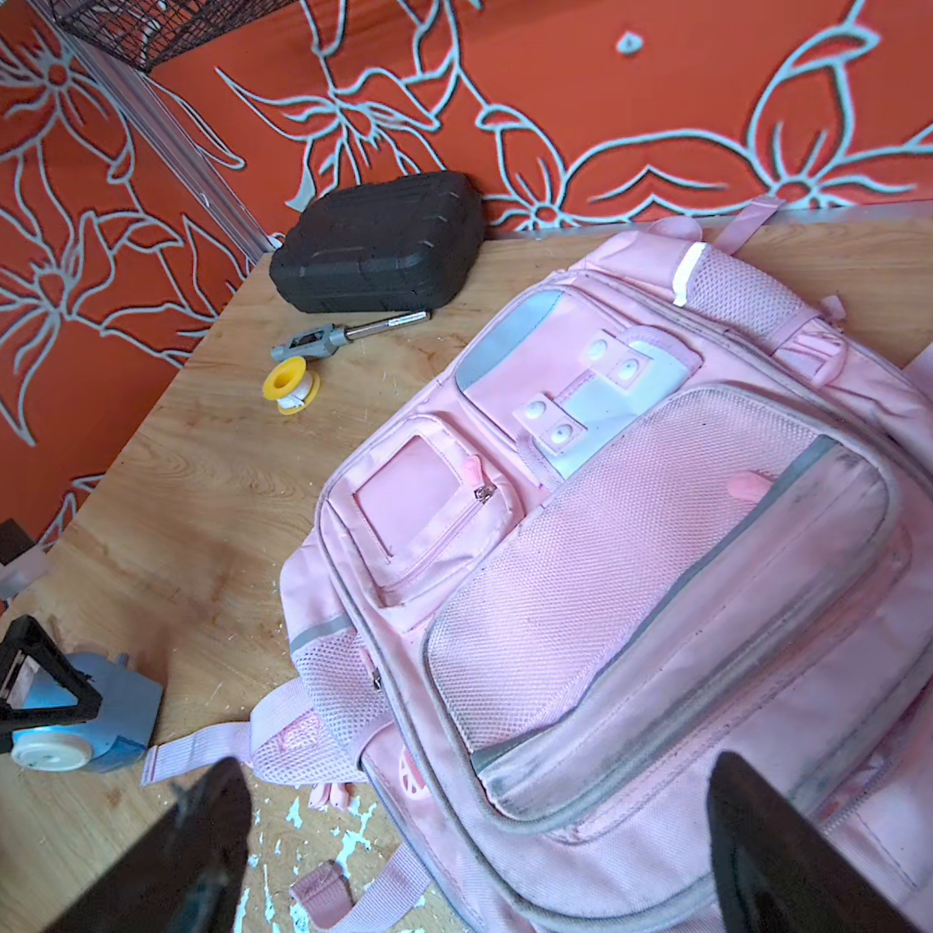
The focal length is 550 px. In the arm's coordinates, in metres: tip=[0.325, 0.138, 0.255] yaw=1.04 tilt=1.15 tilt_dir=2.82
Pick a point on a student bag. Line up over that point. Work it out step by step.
Student bag: pixel (688, 589)
Going straight down, the gripper lands at: (634, 842)
Offset right in the image ~ 0.039 m
Offset up in the image ~ 0.082 m
Image right, in the arm's axes = (cos(yaw), sin(yaw)) = (cos(1.04), sin(1.04)) = (0.506, 0.862)
Image up, in the arm's axes = (-sin(yaw), cos(yaw)) = (-0.862, 0.506)
Move = offset right * image right + offset up * image up = 0.039 * (0.506, 0.862) + 0.082 * (-0.862, 0.506) = (-0.051, 0.075) m
Target = tip + move = (0.325, 0.138) + (-0.051, 0.075) = (0.274, 0.213) m
Distance to move = sqrt((-0.051)**2 + 0.075**2) = 0.091 m
Lined up to begin with (within 0.02 m)? 0.091 >= 0.02, so no
